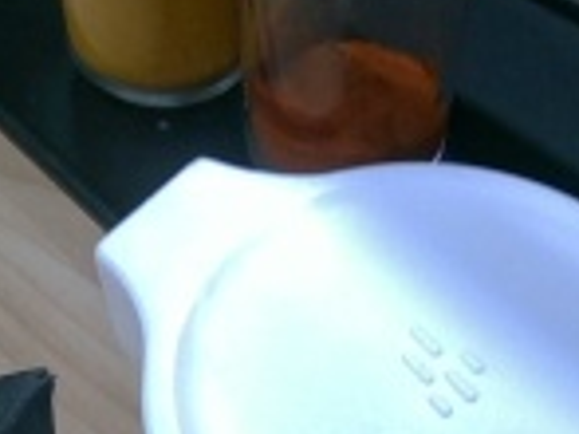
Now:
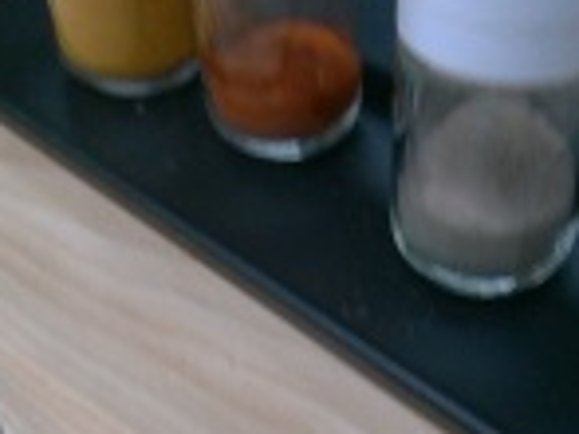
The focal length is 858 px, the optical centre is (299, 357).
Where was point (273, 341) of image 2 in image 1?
out of view
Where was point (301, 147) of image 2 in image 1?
hidden
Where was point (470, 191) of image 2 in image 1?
out of view
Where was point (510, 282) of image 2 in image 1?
out of view
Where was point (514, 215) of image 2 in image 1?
out of view
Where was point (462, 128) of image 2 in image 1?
out of view
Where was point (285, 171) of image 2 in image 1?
hidden
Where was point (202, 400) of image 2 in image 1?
out of view
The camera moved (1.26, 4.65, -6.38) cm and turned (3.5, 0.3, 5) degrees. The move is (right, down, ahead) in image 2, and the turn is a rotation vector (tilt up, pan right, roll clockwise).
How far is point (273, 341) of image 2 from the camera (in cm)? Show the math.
Same point in image 1: out of view, so can't triangulate
Depth by eye ~ 28.7 cm
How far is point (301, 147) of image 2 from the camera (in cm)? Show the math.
Same point in image 1: hidden, so can't triangulate
Depth by eye ~ 31.4 cm
